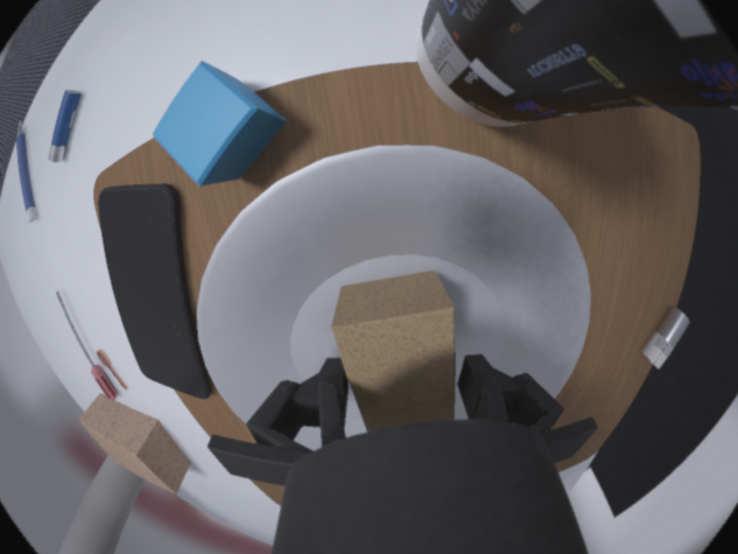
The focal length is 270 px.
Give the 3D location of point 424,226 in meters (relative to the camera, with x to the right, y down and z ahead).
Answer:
(0.022, -0.019, 0.101)

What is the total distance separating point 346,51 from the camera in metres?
0.081

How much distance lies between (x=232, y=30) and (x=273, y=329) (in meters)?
0.146

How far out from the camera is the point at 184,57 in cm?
7.6

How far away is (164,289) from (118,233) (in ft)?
0.149

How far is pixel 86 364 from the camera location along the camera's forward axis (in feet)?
0.545

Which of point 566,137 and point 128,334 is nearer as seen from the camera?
point 566,137

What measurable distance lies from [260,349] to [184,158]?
9.5 cm

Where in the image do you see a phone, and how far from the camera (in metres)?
(153,283), 0.114 metres

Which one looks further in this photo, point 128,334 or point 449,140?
point 128,334

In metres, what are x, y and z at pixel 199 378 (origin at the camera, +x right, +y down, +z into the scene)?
(-0.109, 0.065, 0.140)

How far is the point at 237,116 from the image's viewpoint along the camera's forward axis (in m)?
0.064

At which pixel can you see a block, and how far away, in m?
(216, 126), 0.065 m

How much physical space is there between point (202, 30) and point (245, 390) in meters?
0.189

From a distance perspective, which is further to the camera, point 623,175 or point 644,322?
point 644,322

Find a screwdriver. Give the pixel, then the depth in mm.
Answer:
(96, 370), 152 mm

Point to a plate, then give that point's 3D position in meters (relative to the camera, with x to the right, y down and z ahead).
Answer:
(386, 235), at (0.007, -0.016, 0.104)

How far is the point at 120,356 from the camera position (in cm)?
15.2

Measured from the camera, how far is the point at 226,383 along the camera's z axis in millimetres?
123

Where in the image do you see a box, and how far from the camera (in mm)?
[398, 349], 89 mm

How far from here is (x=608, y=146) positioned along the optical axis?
88mm

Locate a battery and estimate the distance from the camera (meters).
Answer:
(662, 334), 0.121 meters

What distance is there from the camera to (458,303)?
0.393 ft
